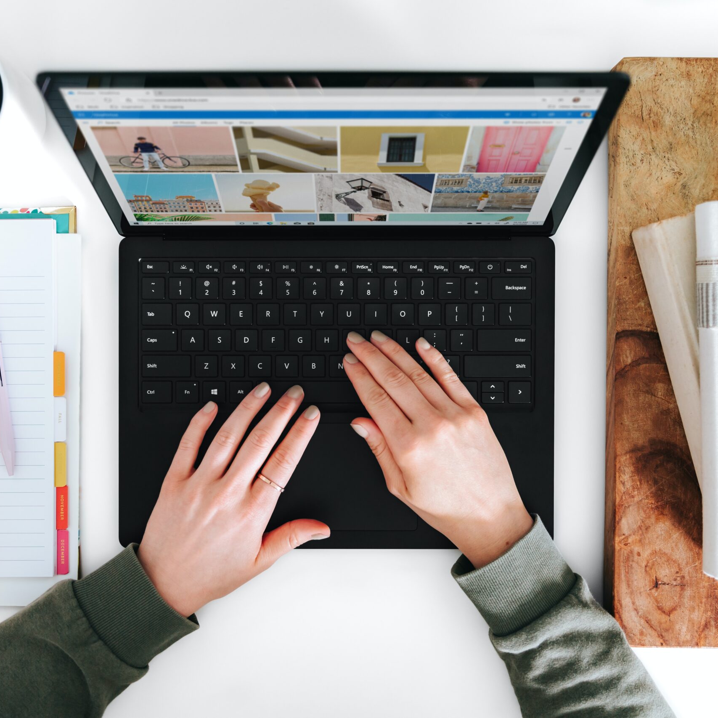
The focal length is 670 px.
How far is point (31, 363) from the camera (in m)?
0.489
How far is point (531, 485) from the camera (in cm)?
48.0
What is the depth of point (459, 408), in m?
0.468
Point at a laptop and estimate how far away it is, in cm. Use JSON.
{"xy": [330, 257], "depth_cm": 47.6}
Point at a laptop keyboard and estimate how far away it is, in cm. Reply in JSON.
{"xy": [317, 316], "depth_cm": 47.6}
